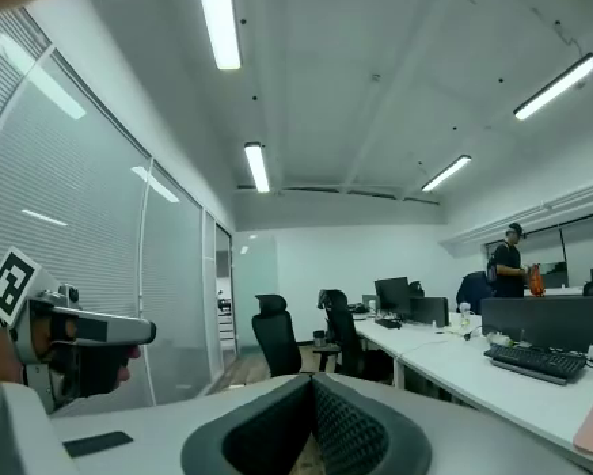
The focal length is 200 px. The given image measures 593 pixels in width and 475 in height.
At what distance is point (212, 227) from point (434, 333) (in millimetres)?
3011

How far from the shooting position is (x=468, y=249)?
12.985 feet

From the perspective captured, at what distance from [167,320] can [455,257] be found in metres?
5.877

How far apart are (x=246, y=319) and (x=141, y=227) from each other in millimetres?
2821

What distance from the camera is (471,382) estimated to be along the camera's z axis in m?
0.486

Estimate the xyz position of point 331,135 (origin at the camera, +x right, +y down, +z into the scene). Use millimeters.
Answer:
(552, -1700, 3270)

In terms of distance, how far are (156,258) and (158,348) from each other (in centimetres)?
74.5

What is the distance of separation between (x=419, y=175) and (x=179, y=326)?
5.013 metres

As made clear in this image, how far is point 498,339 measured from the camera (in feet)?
2.246

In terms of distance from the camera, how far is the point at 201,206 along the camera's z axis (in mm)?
2661

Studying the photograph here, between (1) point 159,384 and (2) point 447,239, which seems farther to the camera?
(2) point 447,239

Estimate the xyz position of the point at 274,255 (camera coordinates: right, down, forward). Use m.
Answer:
(-0.442, 0.364, 4.150)

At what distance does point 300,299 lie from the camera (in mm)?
3942

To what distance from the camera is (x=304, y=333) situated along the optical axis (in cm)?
374.2

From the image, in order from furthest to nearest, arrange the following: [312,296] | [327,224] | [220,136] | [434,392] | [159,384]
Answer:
[327,224], [312,296], [220,136], [434,392], [159,384]

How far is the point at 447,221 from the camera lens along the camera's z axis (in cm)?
459.3

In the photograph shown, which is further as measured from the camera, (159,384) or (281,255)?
(281,255)

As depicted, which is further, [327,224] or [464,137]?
[327,224]

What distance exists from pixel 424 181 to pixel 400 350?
4.193 metres

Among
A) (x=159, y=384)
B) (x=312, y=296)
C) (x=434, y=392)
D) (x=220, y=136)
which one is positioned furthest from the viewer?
(x=312, y=296)

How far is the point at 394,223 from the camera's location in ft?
15.058

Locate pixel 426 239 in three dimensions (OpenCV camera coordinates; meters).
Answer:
(3.160, -0.033, 4.484)

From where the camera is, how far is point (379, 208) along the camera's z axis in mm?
4707
